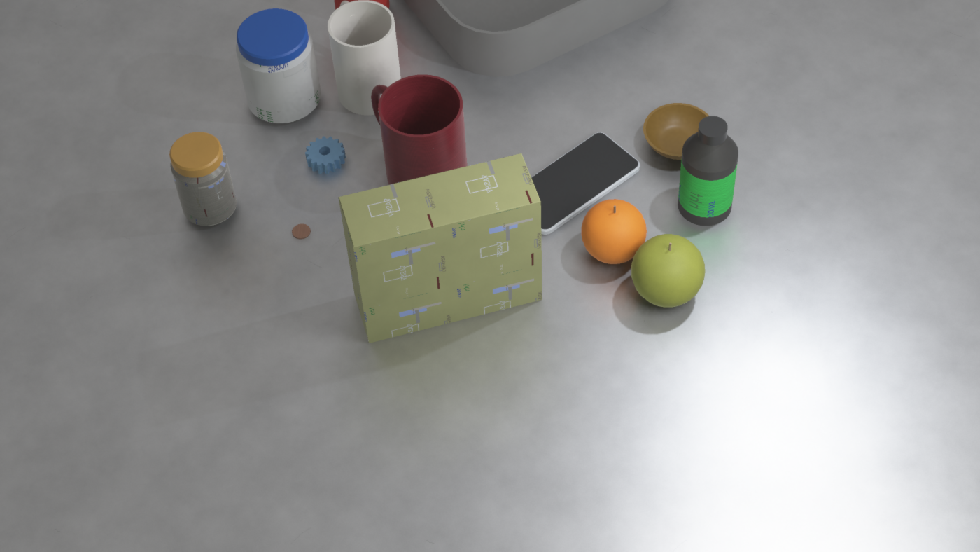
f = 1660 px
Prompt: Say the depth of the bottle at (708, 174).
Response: I'd say 1.74 m.

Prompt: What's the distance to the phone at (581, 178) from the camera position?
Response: Somewhere near 1.84 m.

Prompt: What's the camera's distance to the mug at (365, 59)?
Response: Roughly 1.85 m from the viewpoint.

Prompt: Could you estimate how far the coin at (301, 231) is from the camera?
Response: Roughly 1.82 m from the viewpoint.

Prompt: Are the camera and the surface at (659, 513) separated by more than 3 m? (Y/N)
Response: N

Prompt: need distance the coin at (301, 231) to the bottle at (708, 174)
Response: The distance is about 0.45 m.

